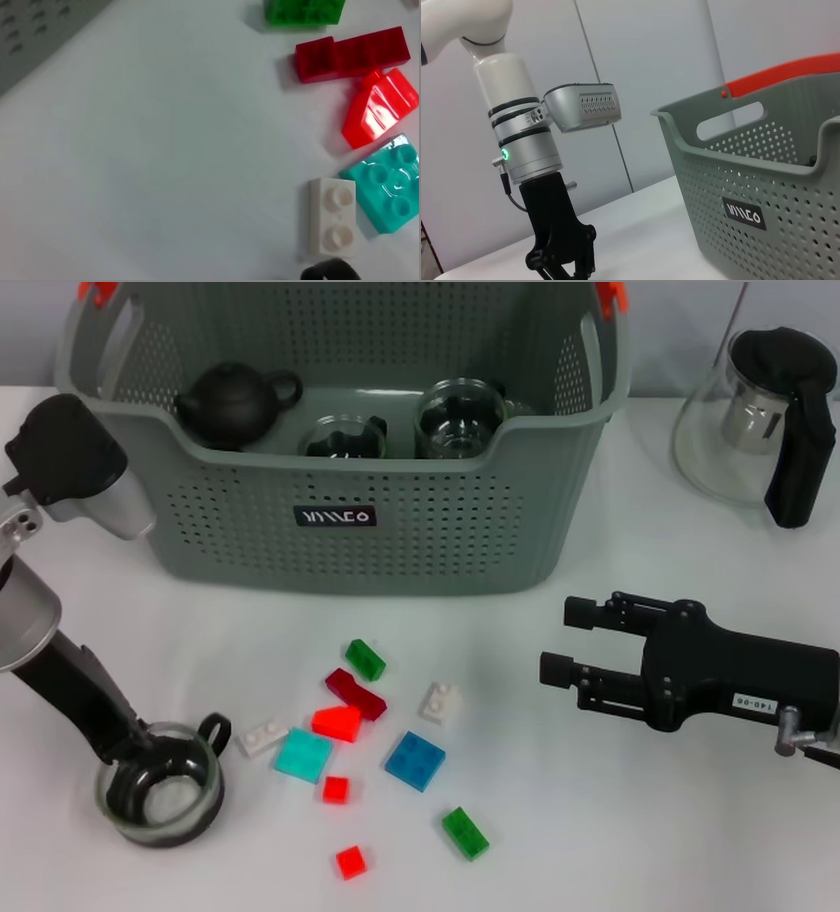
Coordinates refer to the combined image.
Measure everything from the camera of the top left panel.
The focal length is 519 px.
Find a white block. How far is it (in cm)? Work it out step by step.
Location: (331, 216)
Edges: (311, 218), (355, 218)
Apparent span = 355 - 311 = 44 px
Actual span ≈ 1.7 cm
Depth = focal length · actual span / apparent span = 519 · 1.7 / 44 = 20.1 cm
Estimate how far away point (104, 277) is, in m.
0.201
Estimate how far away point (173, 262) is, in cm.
20.7
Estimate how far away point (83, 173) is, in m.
0.208
